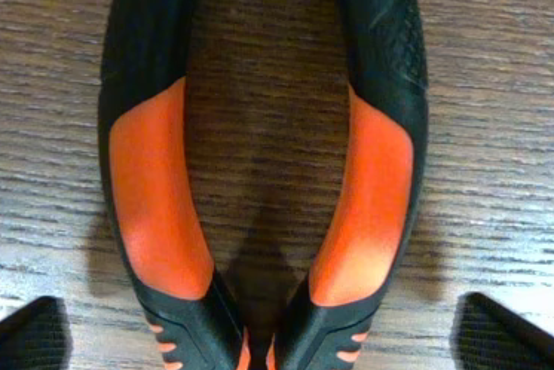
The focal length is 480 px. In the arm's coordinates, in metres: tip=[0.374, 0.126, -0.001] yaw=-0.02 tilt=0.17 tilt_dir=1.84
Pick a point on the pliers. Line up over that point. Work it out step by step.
Pliers: pixel (189, 305)
Spot straight below the gripper: (259, 314)
Error right in the image ≈ -0.012 m
Error up in the image ≈ 0.009 m
Image right, in the arm's axes = (cos(yaw), sin(yaw)) = (cos(-0.02), sin(-0.02)) = (1.000, -0.020)
Image up, in the arm's axes = (-sin(yaw), cos(yaw)) = (0.020, 1.000)
Move = error right × image right + error up × image up = -0.012 × (1.000, -0.020) + 0.009 × (0.020, 1.000) = (-0.012, 0.009) m
Goal = tip + move = (0.374, 0.126) + (-0.012, 0.009) = (0.362, 0.135) m
Length of the move = √((-0.012)² + 0.009²) = 0.015 m
Lined up to begin with (within 0.02 m)? 0.015 < 0.02, so yes
